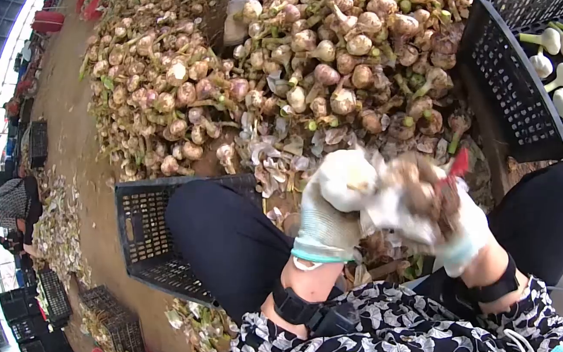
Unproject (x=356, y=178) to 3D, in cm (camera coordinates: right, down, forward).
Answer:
(7.4, 0.2, 25.8)

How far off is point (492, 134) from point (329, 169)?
0.43 m

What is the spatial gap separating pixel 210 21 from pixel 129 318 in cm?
145.4

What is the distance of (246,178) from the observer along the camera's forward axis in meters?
0.66

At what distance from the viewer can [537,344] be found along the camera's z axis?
138mm

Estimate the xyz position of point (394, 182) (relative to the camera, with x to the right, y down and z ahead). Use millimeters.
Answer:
(93, 5, 205)

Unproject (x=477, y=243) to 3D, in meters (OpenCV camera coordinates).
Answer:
(0.185, 0.063, 0.197)

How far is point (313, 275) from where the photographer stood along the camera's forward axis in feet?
0.88

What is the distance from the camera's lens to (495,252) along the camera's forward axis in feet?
0.65

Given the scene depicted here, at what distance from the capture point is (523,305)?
0.556 ft

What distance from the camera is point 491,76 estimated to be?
0.36 meters

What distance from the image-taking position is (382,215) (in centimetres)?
20.0

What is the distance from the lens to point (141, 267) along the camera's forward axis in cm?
76.6

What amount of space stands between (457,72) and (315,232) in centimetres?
51.7

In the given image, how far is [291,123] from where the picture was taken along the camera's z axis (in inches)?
24.36

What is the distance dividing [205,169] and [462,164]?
73.3 cm
